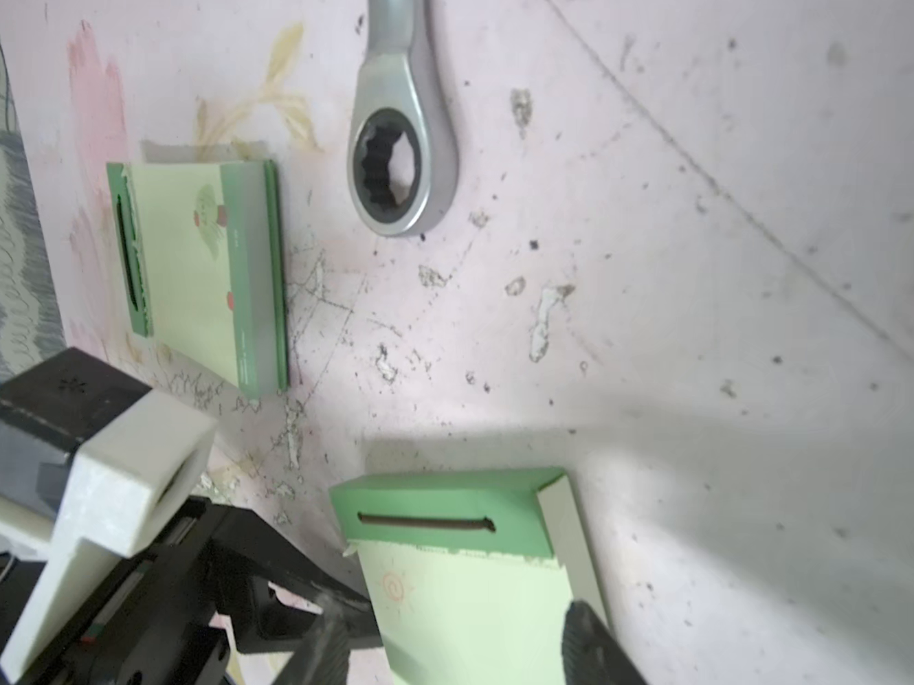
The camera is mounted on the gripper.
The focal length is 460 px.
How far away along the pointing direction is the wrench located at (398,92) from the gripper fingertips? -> Estimated 7.6 centimeters.
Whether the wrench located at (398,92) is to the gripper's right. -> nope
